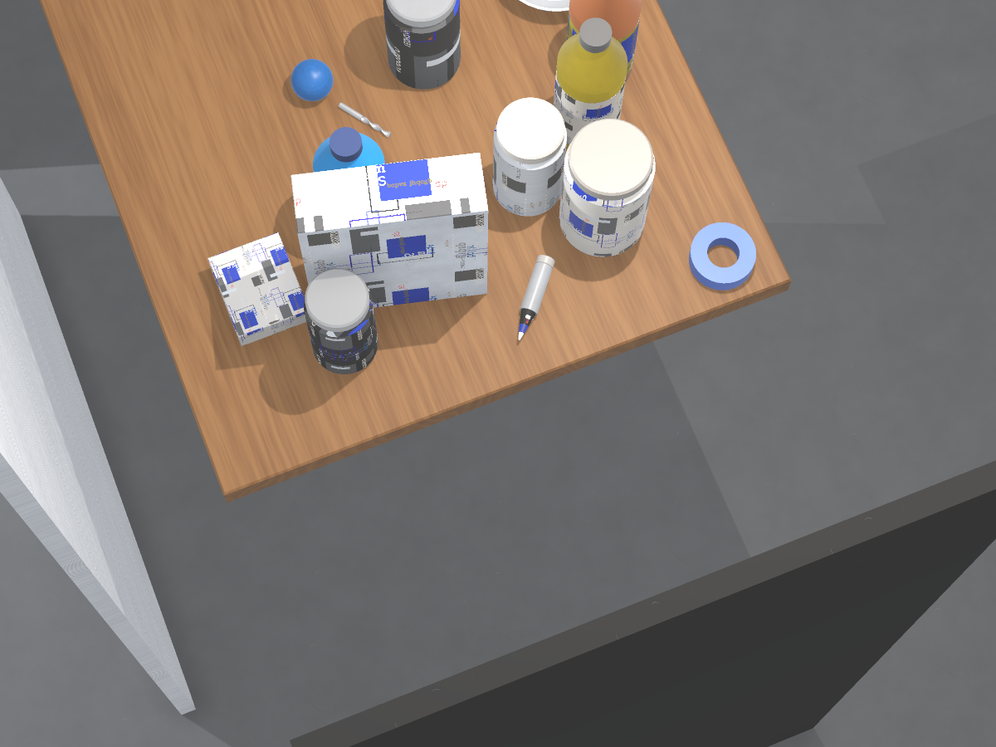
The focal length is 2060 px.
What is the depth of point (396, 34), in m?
2.012
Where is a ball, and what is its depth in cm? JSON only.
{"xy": [311, 80], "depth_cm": 206.7}
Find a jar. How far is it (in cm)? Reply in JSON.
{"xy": [606, 187], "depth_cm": 191.3}
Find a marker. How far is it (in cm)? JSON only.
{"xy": [534, 291], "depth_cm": 202.1}
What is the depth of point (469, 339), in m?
2.023
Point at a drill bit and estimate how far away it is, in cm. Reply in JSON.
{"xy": [363, 119], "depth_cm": 209.4}
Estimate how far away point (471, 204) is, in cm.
184.3
